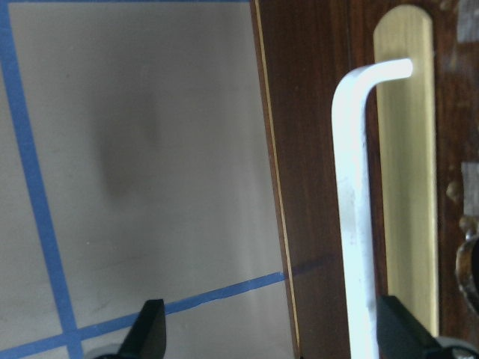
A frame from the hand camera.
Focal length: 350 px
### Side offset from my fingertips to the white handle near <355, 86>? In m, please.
Approximately 0.032 m right.

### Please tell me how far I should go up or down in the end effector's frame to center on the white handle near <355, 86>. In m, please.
Offset is 0.097 m up.

